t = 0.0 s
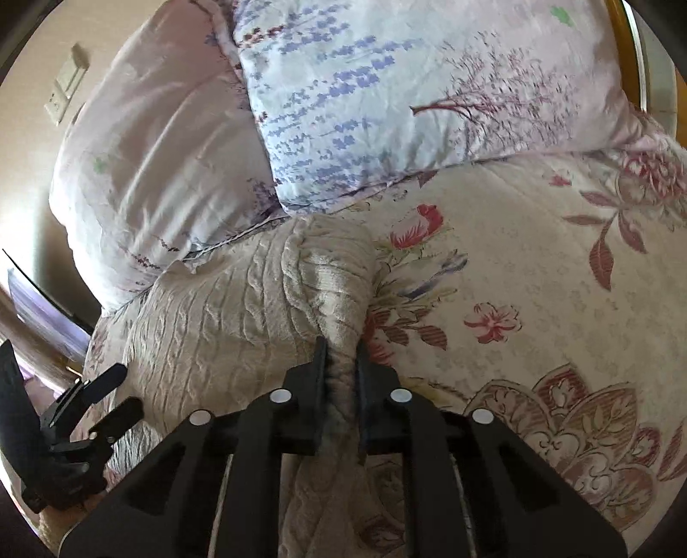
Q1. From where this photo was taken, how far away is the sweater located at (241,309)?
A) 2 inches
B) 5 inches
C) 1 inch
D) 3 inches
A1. B

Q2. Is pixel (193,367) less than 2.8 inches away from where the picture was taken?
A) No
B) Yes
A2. A

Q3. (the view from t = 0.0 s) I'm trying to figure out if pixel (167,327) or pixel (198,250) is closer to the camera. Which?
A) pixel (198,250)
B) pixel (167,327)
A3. B

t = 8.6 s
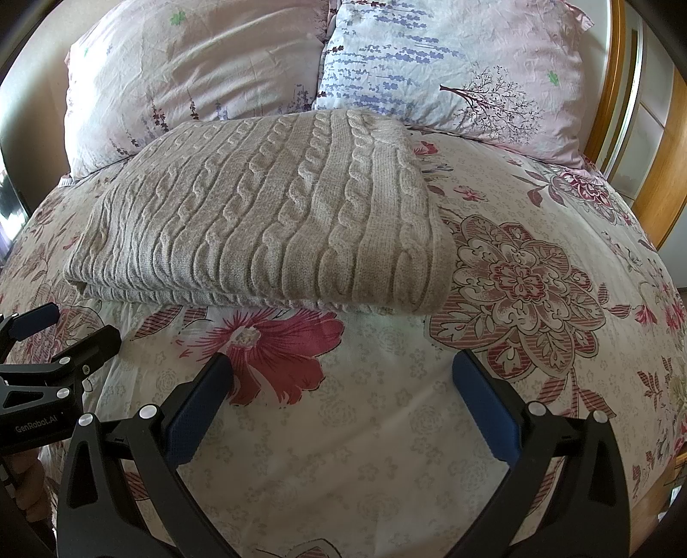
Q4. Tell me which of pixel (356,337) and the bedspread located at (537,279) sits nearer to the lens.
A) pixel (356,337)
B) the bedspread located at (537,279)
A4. A

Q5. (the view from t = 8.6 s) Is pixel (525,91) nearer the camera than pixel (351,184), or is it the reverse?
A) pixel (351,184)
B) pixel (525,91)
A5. A

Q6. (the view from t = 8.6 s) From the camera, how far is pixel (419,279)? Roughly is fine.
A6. 3 inches

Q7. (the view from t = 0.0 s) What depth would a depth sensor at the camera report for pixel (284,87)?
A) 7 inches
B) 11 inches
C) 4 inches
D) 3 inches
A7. A

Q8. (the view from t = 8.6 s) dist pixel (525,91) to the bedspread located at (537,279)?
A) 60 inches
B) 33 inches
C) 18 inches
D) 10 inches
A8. D

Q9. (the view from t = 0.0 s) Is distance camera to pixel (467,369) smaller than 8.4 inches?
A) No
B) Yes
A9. B

